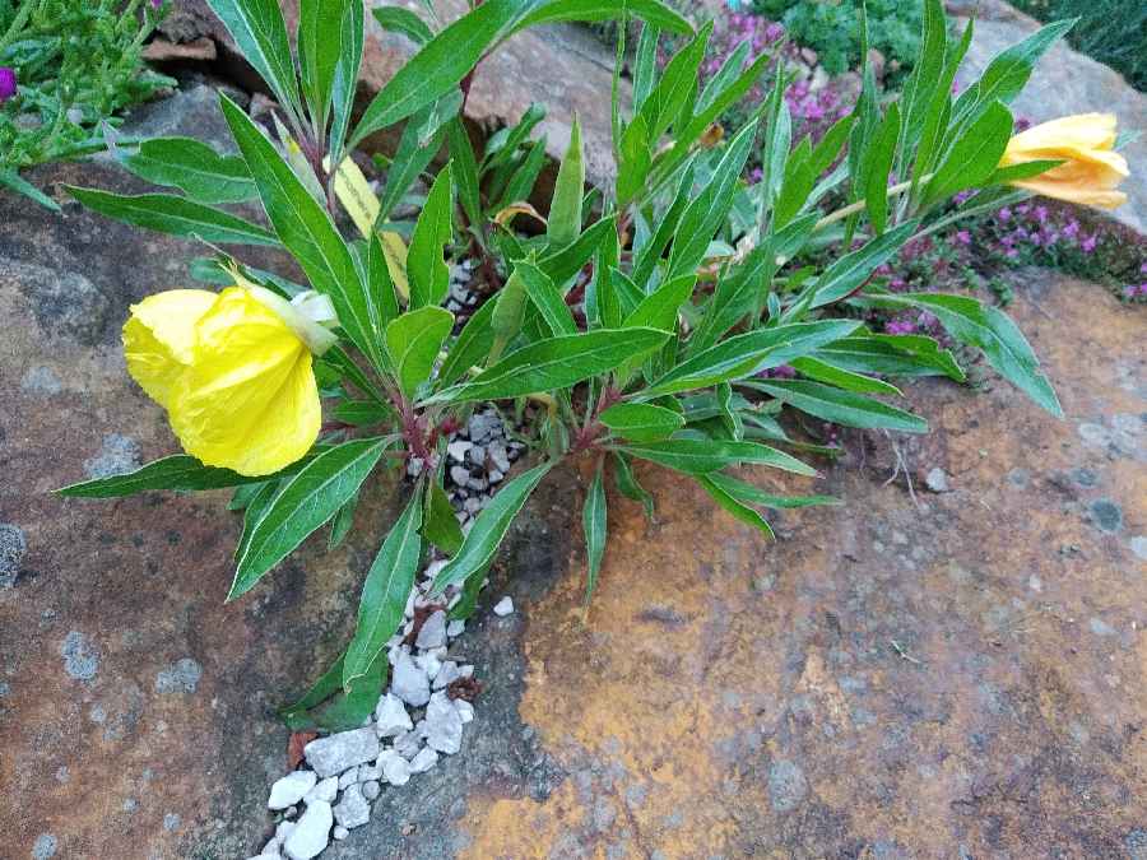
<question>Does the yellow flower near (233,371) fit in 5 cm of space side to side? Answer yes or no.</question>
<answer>No.</answer>
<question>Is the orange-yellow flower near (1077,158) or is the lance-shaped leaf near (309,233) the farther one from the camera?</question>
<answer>The orange-yellow flower.</answer>
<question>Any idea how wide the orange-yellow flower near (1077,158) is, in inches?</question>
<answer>Roughly 2.0 in.</answer>
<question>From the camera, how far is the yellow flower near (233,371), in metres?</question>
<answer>Roughly 0.341 m.</answer>
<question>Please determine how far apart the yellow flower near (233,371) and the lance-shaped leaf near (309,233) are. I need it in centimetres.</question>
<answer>Roughly 5.8 cm.</answer>
